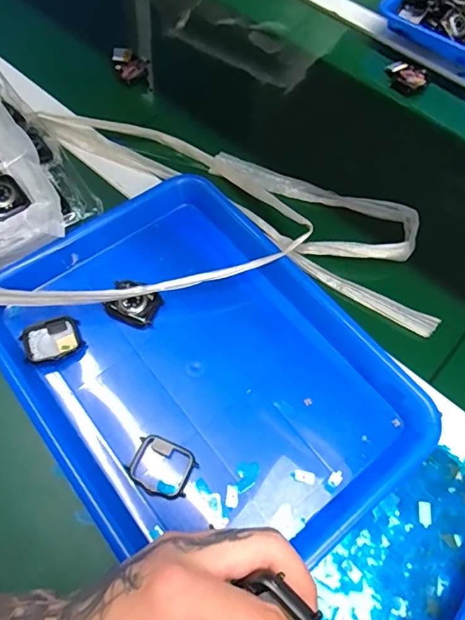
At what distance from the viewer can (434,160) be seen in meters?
1.031

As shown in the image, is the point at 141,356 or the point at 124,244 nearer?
the point at 141,356

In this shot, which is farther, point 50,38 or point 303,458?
point 50,38

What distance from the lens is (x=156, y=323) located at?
0.401 m

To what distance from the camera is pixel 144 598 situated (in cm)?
18.6

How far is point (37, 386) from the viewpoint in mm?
363

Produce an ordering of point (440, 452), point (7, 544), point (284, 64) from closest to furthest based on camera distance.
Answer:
point (7, 544), point (440, 452), point (284, 64)

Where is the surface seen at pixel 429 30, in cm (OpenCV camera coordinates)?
(25.0, -35.7, 59.4)

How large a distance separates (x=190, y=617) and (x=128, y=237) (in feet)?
1.099

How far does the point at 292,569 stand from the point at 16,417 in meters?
0.260

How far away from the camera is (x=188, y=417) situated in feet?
1.194

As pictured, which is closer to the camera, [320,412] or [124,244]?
[320,412]

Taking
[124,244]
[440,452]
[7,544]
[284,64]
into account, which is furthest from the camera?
[284,64]

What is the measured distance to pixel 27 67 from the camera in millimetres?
897

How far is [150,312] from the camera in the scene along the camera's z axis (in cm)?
40.1

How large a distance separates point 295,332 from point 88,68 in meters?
0.861

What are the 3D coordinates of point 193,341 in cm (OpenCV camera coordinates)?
(-3.4, 2.7, 39.6)

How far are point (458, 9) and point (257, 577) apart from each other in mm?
688

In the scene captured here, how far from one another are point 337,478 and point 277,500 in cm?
5.0

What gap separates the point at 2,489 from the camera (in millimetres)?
339

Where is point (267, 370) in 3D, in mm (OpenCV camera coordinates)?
(29, 51, 389)

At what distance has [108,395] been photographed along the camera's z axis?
0.370m

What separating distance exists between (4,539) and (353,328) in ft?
1.027
